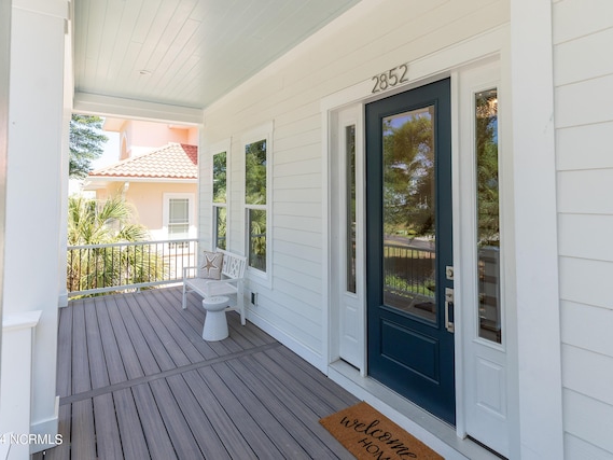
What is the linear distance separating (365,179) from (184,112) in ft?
13.9

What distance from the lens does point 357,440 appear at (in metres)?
2.15

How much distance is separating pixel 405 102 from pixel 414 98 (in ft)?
0.23

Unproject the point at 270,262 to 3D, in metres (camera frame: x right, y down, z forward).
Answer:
(-0.40, 0.37, 3.90)

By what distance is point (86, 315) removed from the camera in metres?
4.57

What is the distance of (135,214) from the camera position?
8.74 metres

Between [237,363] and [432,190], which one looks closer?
[432,190]

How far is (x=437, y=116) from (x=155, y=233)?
8904 mm

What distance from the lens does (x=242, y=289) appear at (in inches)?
172

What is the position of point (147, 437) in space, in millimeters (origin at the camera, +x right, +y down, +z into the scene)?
(-1022, 1334, 2210)

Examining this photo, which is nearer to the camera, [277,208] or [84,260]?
[277,208]

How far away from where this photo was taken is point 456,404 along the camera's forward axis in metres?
2.04

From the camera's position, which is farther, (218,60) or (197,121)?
(197,121)

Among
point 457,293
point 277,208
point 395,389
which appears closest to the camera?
point 457,293

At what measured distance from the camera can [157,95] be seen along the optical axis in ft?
16.7

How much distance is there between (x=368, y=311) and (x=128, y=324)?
3110 mm

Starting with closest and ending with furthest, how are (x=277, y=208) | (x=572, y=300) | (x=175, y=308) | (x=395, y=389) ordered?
(x=572, y=300) → (x=395, y=389) → (x=277, y=208) → (x=175, y=308)

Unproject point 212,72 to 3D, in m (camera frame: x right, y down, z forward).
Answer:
(-1.13, -1.91, 4.16)

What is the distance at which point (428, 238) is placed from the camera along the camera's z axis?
7.41 feet

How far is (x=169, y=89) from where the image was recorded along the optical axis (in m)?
4.86

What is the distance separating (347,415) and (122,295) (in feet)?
14.6

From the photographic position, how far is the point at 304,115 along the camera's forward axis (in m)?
3.29

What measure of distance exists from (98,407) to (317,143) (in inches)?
107
